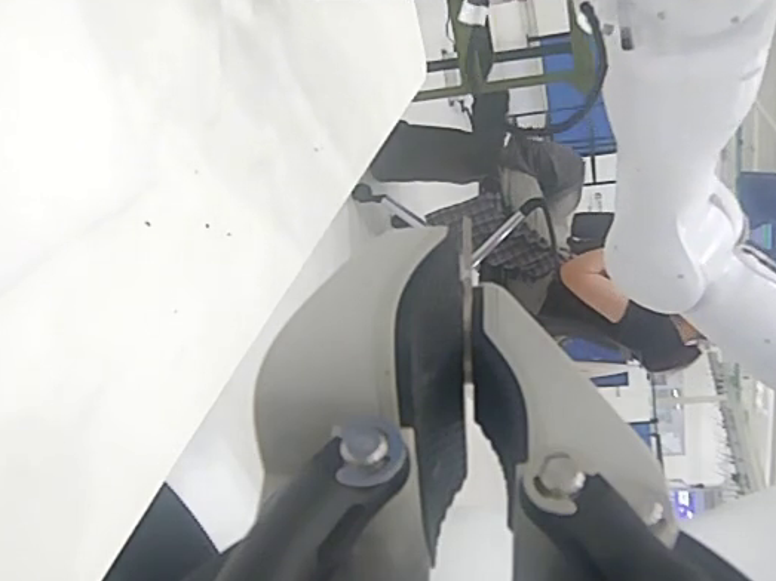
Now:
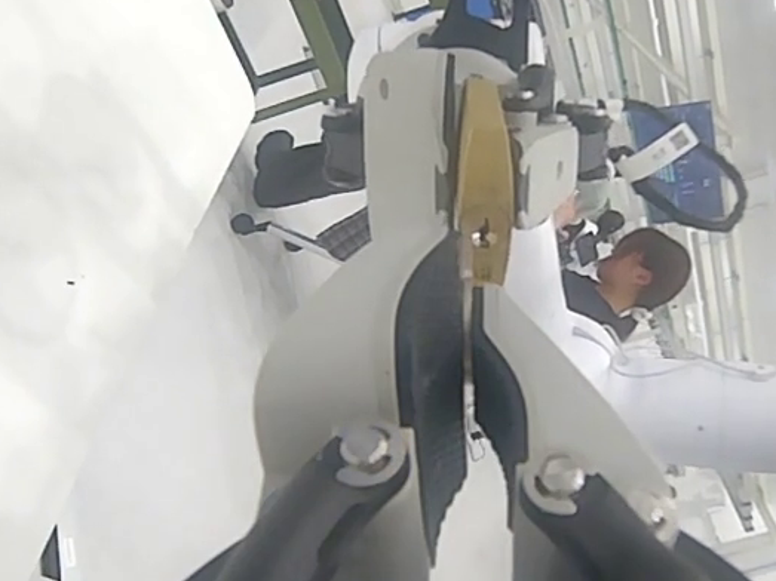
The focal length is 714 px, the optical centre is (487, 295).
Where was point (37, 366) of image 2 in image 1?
[287, 185]
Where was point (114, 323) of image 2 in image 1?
[326, 181]
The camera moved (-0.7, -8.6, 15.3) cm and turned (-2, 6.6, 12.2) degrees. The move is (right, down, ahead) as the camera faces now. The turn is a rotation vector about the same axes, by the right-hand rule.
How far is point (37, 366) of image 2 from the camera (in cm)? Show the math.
Match in image 1: (287, 185)
Lens distortion: too large to triangulate
Estimated depth ≈ 30.5 cm
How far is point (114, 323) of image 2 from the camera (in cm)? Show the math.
Match in image 1: (326, 181)
Lens distortion: small
With the camera's turn undone = (326, 181) rotated by (2, -6.6, -12.2) degrees = (212, 198)
Disparity in y = 198 − 323 = -125 px
Pixels from centre = 198 − 295 = -97 px
Depth = (focal length × move down − pixels from centre × move ahead) / disparity = (714 × (-8.6) − (-97) × 15.3) / (-125) = (-6140.4 − (-1484.1)) / (-125) = -4656.3 / (-125) = 37.3 cm
